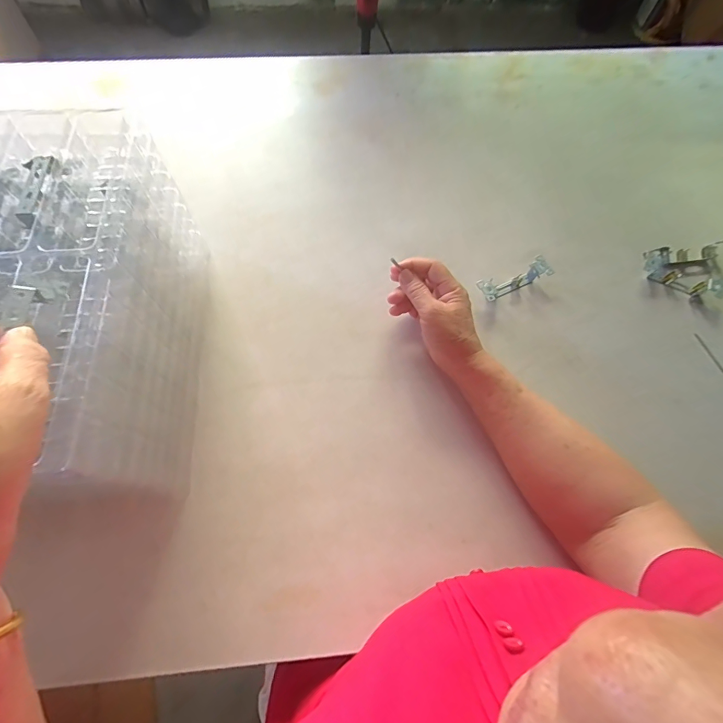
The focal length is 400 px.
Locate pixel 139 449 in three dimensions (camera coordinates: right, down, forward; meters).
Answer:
(-0.191, 0.076, 0.341)

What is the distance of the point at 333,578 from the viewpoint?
16.13 inches

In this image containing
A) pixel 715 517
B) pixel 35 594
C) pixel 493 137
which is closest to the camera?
pixel 35 594

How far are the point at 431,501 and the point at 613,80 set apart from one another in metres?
0.812

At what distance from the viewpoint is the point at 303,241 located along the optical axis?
56.3 cm

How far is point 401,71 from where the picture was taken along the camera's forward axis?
70.8cm

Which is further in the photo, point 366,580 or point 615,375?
point 615,375

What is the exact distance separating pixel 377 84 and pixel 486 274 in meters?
0.430

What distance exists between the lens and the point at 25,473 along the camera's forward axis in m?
0.202

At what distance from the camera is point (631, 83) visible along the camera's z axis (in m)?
0.705

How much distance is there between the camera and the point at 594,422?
0.489 meters

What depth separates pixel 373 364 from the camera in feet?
1.637

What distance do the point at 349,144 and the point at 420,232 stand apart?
0.692 feet

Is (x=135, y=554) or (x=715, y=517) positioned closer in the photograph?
(x=135, y=554)

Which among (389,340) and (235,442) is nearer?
(235,442)

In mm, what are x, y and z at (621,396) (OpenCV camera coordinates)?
(321, 43, 487)

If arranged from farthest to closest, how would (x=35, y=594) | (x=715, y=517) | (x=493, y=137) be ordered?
(x=493, y=137)
(x=715, y=517)
(x=35, y=594)

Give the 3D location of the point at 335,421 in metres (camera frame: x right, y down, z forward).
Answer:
(-0.031, 0.072, 0.470)

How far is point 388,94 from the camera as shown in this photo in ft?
2.271

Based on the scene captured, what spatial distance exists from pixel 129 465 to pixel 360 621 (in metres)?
0.266

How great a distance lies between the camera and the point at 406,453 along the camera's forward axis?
455 mm

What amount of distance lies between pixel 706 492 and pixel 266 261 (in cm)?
61.1

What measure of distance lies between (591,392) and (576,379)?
2.4 centimetres
